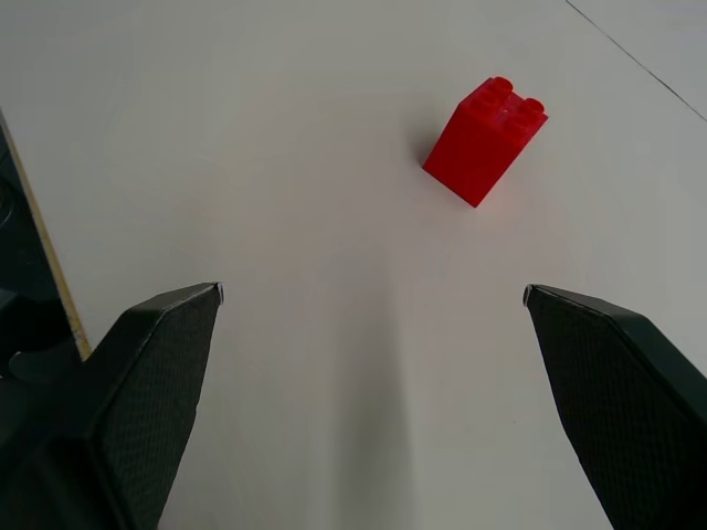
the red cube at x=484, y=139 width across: 3 centimetres
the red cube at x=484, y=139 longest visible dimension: 5 centimetres
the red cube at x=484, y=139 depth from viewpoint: 18 centimetres
